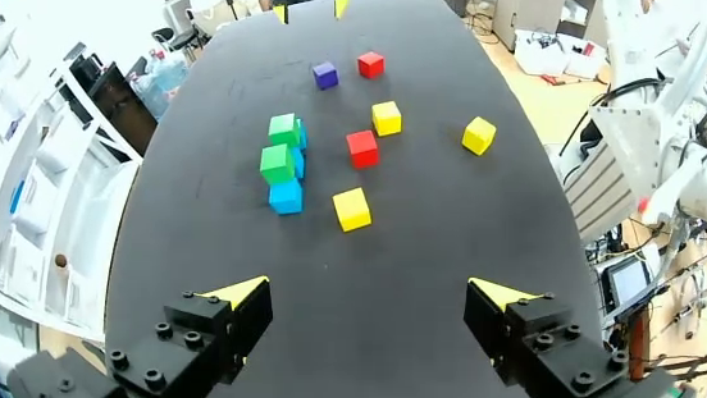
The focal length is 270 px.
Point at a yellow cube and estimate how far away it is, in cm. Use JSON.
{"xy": [350, 204], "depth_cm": 27.6}
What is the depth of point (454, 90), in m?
0.40
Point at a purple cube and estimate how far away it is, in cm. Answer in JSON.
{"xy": [324, 72], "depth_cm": 39.9}
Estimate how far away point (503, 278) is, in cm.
24.8
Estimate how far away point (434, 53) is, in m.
0.46
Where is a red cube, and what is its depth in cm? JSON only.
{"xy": [364, 152], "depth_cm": 31.3}
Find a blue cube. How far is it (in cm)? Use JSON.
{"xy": [287, 193], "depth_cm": 28.7}
